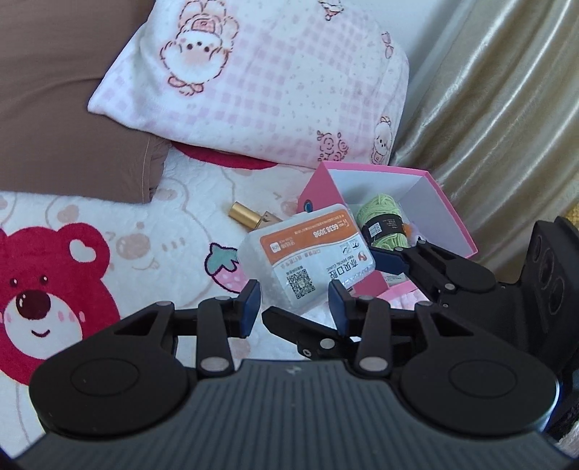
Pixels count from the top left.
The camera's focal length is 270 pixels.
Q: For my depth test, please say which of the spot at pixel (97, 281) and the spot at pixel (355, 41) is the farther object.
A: spot at pixel (355, 41)
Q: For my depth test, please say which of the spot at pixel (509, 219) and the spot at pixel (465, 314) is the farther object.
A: spot at pixel (509, 219)
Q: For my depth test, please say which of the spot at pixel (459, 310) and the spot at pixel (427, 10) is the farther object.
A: spot at pixel (427, 10)
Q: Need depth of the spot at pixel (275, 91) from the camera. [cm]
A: 41.6
